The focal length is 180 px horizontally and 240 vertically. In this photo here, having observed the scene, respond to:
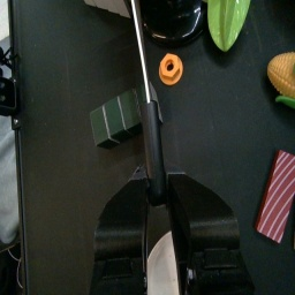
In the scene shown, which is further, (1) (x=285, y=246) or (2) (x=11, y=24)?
(2) (x=11, y=24)

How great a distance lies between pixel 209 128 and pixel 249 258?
122 millimetres

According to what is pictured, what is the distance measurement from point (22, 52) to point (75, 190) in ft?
0.74

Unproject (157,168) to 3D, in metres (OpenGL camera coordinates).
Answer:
(0.006, -0.011, -0.115)

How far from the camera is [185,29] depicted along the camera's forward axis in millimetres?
241

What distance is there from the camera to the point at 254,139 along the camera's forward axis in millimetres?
217

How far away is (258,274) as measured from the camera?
19.9cm

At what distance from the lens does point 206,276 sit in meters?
0.07

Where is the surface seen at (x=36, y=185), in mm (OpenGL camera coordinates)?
(-178, -46, -284)

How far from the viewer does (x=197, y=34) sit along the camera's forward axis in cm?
24.1

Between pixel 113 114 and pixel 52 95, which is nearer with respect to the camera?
pixel 113 114

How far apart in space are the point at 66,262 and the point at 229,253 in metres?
0.25

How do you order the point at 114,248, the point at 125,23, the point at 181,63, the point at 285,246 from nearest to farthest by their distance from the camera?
1. the point at 114,248
2. the point at 285,246
3. the point at 181,63
4. the point at 125,23

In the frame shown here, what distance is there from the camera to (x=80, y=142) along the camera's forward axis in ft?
0.90

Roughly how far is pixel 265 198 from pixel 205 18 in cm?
18.4

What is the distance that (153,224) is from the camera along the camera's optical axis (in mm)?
233

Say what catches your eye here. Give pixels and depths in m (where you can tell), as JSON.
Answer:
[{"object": "small orange ring", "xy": [171, 69]}, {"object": "plain dark green brick", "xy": [115, 121], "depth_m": 0.224}, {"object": "glossy green leaf", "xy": [229, 21], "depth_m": 0.206}, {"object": "knife", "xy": [148, 109], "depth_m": 0.117}]

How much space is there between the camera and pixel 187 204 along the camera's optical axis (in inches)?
3.26
